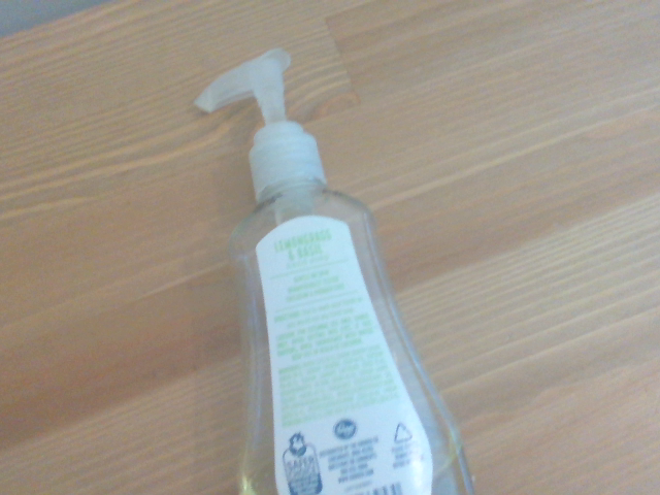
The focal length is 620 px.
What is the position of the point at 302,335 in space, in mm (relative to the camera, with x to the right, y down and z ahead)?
(-8, 26, 200)

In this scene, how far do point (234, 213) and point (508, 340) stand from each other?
0.391ft

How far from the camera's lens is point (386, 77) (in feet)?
0.891

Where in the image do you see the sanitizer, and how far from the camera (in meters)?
[331,362], 0.197 meters

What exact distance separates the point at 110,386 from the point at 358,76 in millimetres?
162

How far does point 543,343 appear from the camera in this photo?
0.240m

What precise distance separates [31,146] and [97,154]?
0.028 metres

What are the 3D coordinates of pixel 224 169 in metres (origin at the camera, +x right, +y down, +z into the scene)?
(-0.043, -0.036, 0.259)

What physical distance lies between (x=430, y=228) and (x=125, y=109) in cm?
13.8

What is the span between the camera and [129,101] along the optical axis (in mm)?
268

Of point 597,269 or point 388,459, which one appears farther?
point 597,269

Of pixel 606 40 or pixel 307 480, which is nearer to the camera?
pixel 307 480

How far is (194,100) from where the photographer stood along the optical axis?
268 mm

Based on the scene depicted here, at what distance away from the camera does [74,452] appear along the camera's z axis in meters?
0.228

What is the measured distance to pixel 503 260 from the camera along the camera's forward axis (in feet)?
0.819

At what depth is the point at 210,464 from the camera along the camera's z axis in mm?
227

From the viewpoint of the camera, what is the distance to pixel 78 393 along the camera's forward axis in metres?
0.234
